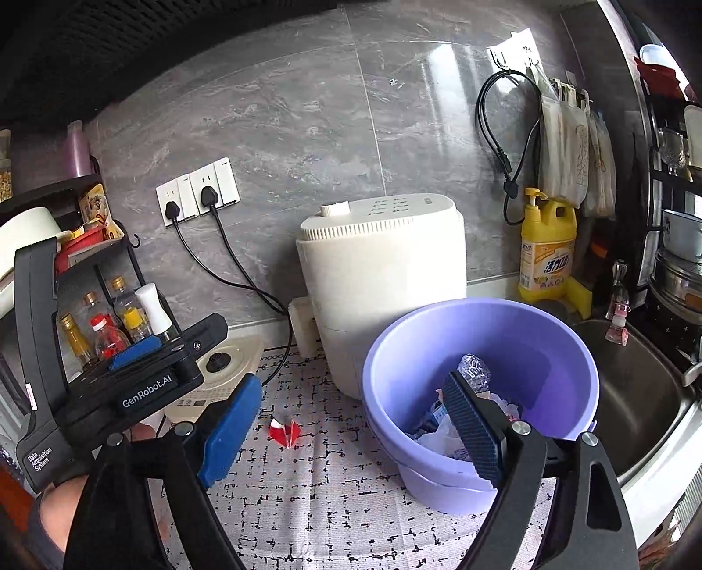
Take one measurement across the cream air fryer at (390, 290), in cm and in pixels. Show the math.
Real size ~ 18.6 cm
Opposite edges: (313, 308), (466, 274)
Size in the image = sqrt((466 - 313)**2 + (308 - 274)**2) = 157 px
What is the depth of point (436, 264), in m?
0.264
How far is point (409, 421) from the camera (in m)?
0.287
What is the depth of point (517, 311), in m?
0.236
